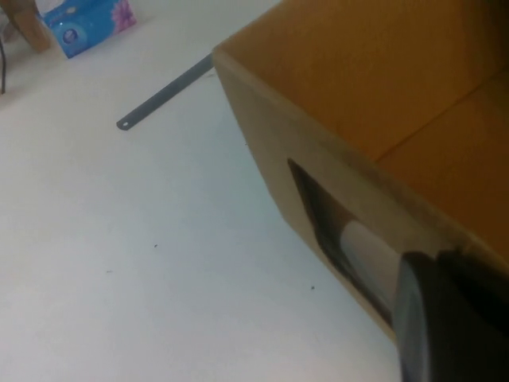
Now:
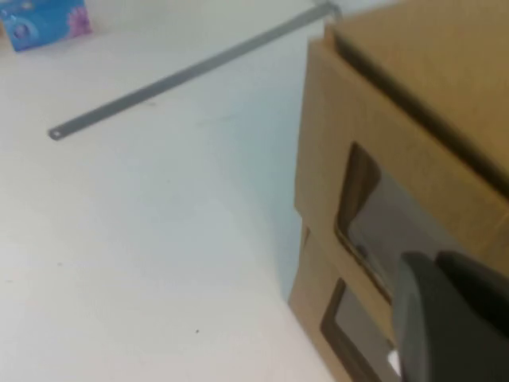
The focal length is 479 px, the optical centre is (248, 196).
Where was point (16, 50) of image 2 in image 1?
[68, 57]
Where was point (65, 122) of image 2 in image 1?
[131, 113]
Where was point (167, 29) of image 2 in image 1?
[208, 3]
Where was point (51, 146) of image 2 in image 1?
[122, 136]
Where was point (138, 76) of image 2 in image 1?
[191, 54]
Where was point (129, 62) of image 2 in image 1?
[178, 43]
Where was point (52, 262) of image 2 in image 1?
[150, 245]
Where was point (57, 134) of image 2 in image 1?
[126, 124]
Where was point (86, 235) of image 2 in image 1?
[176, 213]
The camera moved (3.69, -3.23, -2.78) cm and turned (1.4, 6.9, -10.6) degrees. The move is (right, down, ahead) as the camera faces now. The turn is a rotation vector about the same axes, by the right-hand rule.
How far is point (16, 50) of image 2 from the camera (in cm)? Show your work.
Match in image 1: (68, 57)
Lens distortion: small
Corrected for the turn = (68, 57) rotated by (-1.4, -6.9, 10.6) degrees = (30, 25)
Disparity in y = 25 - 50 = -25 px
Pixels from centre = 25 - 196 = -171 px
Depth = (focal length * move down - pixels from centre * move ahead) / disparity = (479 * (-3.23) - (-171) * (-2.78)) / (-25) = (-1547.17 - 475.38) / (-25) = -2022.55 / (-25) = 80.9 cm
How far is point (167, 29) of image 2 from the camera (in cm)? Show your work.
Match in image 1: (208, 3)
Lens distortion: small
Corrected for the turn = (208, 3) rotated by (-1.4, -6.9, 10.6) degrees = (186, 5)
Disparity in y = 5 - 29 = -24 px
Pixels from centre = 5 - 196 = -191 px
Depth = (focal length * move down - pixels from centre * move ahead) / disparity = (479 * (-3.23) - (-191) * (-2.78)) / (-24) = (-1547.17 - 530.98) / (-24) = -2078.15 / (-24) = 86.6 cm
